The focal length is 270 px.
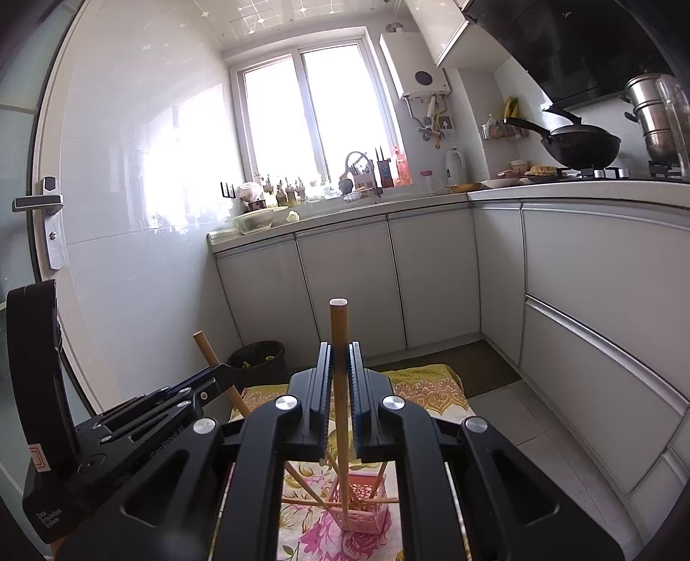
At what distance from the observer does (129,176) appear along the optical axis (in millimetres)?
591

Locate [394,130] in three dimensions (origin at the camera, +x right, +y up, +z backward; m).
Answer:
(0.364, 1.032, -1.533)

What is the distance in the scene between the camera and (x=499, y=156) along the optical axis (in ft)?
3.92

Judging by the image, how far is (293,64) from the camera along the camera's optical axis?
1486mm

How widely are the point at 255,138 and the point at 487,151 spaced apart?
1.54 meters

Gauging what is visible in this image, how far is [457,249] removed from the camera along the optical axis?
44.24 inches

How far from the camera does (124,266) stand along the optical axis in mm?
573

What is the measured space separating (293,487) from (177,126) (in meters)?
1.36

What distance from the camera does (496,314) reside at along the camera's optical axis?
3.381 ft

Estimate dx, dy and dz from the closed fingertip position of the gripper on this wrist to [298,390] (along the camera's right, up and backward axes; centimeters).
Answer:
(-1.6, -0.1, 4.0)

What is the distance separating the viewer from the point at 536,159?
3.444 ft

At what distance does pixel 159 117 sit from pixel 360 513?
4.334ft

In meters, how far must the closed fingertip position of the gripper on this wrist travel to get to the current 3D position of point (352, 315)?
1.09

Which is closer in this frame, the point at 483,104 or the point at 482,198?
the point at 482,198

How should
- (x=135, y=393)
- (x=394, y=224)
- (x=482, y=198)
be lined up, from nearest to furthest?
(x=135, y=393) → (x=482, y=198) → (x=394, y=224)

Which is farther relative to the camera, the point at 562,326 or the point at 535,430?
the point at 535,430

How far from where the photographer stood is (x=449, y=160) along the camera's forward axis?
1.43m

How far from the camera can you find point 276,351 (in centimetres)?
116.0

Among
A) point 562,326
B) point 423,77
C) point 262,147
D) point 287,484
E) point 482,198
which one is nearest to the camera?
point 287,484

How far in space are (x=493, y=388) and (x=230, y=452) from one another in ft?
3.78

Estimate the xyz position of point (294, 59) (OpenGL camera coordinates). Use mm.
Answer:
(-347, 1723, -1457)

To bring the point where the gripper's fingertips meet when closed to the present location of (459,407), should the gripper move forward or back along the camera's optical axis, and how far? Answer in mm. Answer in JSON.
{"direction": "forward", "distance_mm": 392}

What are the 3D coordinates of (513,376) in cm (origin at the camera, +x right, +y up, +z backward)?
(76.1, -39.9, -93.5)

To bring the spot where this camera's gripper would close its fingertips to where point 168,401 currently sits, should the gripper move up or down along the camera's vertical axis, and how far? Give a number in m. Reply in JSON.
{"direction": "down", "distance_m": 0.031}

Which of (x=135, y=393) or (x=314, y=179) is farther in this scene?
(x=314, y=179)

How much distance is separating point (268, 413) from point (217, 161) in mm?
1579

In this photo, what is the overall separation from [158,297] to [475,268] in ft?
4.29
